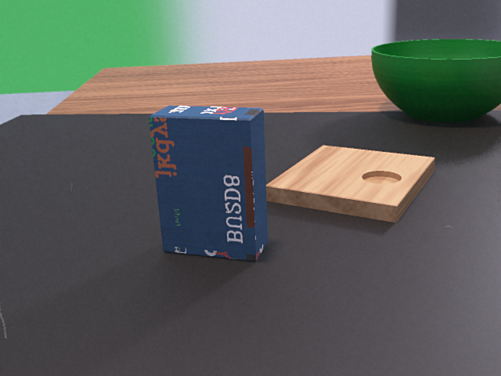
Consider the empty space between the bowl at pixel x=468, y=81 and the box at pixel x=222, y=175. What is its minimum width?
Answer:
Approx. 219 mm.
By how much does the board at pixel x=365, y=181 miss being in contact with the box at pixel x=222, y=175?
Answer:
Approx. 46 mm.
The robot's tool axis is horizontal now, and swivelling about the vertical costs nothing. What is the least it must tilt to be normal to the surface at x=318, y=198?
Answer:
Approx. 1°.
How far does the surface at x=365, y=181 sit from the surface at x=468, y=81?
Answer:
Approx. 157 mm.
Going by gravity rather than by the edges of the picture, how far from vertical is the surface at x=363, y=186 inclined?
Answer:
Approx. 90°.
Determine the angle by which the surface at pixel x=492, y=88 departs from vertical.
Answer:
Approx. 23°.
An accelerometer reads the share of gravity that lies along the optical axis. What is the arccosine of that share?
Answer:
Approx. 69°.
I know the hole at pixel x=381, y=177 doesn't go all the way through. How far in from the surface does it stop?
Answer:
Approx. 3 mm.
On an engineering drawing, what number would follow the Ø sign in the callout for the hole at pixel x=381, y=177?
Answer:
Approx. 22 mm.
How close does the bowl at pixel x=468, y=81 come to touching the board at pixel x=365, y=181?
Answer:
Approx. 96 mm.
